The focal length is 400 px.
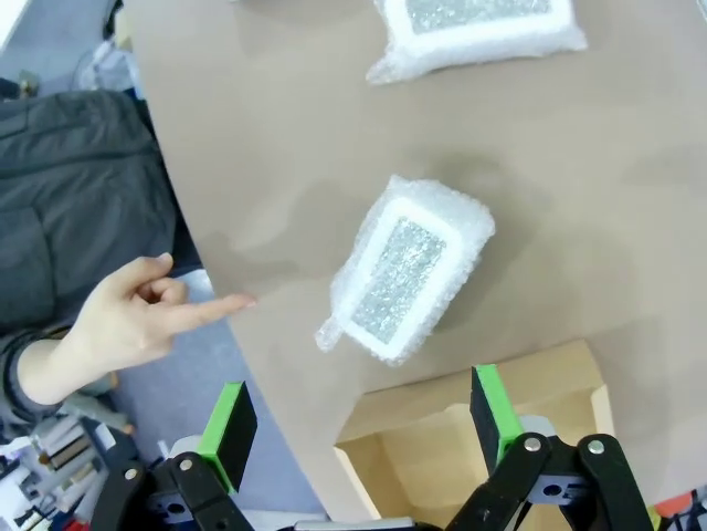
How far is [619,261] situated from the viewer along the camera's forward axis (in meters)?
0.305

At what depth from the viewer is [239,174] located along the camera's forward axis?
15.78 inches

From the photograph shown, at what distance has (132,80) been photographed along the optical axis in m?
1.449

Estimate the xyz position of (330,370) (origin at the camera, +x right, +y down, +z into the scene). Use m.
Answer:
(-0.029, 0.107, 0.428)

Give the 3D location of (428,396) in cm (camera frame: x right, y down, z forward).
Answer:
(6.6, 11.6, 35.7)

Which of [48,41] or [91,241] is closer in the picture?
[91,241]

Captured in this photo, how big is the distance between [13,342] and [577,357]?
1.914ft

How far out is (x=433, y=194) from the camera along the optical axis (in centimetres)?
29.2

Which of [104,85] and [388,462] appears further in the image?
[104,85]

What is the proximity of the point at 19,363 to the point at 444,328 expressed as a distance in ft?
1.469

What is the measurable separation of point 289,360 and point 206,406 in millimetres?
1711

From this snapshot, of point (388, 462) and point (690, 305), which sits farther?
point (388, 462)

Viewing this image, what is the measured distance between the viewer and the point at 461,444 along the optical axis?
0.401 metres

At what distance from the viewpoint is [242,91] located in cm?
37.5

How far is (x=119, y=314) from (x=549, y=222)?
359mm

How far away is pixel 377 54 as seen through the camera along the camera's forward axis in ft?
1.067

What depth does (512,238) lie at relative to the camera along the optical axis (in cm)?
33.3
